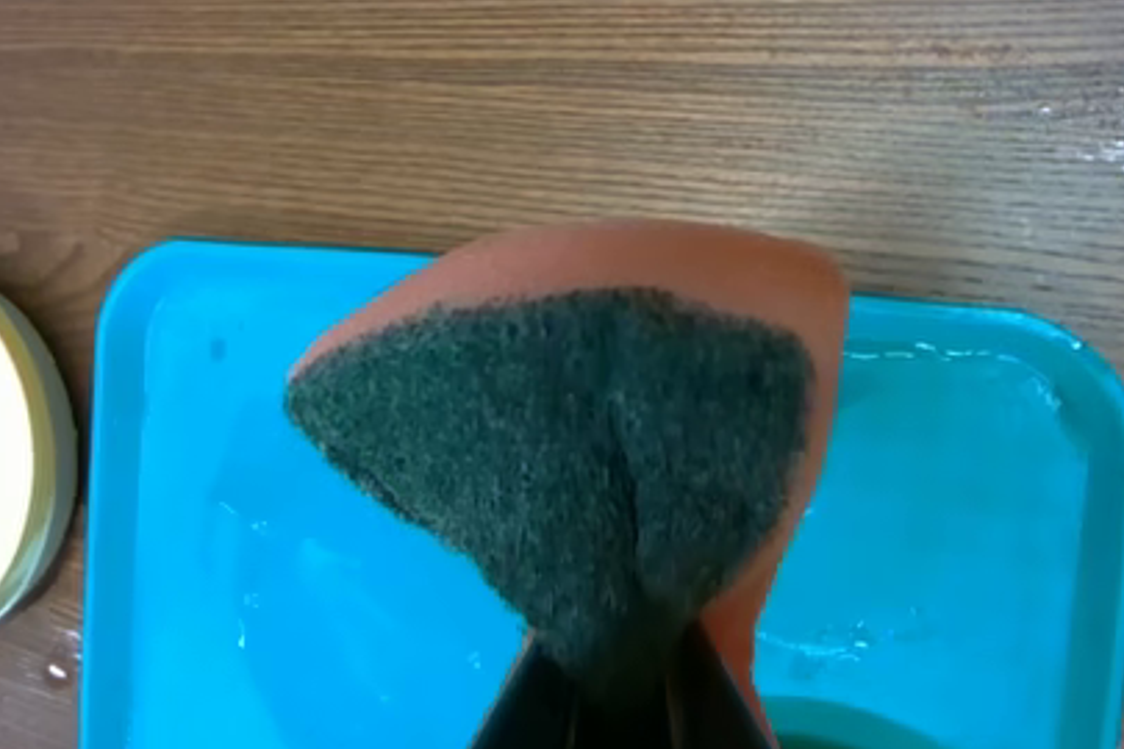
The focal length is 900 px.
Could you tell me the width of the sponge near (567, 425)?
about 3.6 cm
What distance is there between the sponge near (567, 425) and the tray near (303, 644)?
about 35.2 cm
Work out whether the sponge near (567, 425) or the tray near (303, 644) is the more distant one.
the tray
